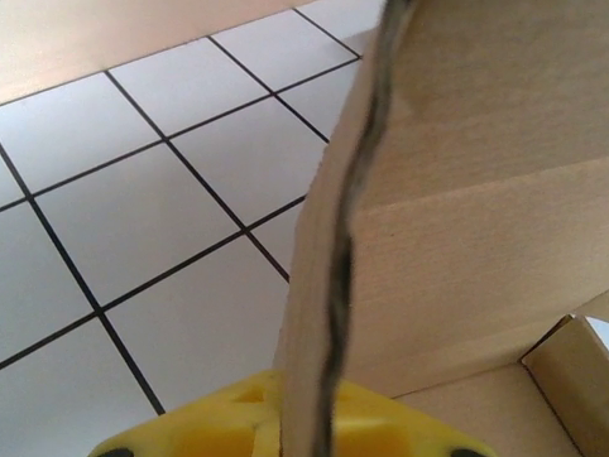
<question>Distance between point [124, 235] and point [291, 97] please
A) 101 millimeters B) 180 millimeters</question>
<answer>B</answer>
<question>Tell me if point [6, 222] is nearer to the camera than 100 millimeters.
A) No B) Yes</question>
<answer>A</answer>
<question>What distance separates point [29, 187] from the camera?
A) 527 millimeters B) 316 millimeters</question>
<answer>B</answer>
